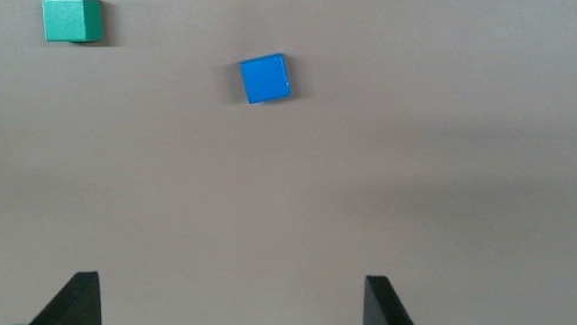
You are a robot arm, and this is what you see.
Q1. Should the TCP slide left or right to align with the green block at (71, 18)?
A1. Left.

Q2. Should the TCP slide left or right to align with the blue block at (265, 73)?
A2. Right.

Q3. distance from camera to the green block at (71, 18)?
A3. 51cm.

Q4. How far ahead, along the approach direction, is the blue block at (265, 73) from the gripper fingers?
A4. 36cm.

